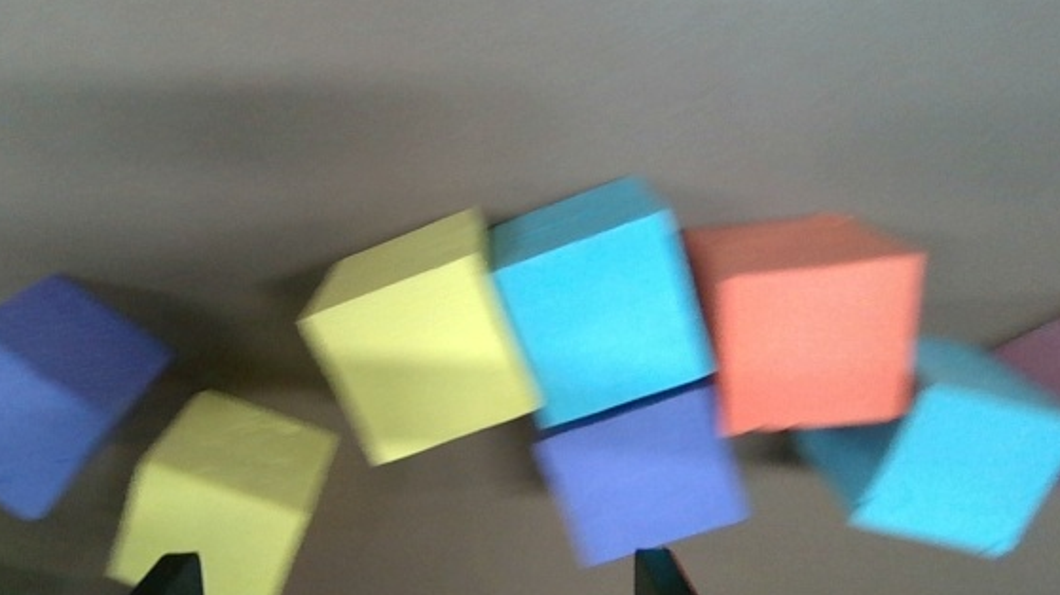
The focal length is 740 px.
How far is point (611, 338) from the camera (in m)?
0.245
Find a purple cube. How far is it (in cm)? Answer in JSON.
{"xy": [643, 476], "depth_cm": 26.3}
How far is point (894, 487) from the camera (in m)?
0.262
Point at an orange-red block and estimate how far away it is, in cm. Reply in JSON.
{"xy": [812, 296], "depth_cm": 23.8}
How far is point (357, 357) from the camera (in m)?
0.243
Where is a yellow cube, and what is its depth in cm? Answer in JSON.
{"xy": [402, 324], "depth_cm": 24.0}
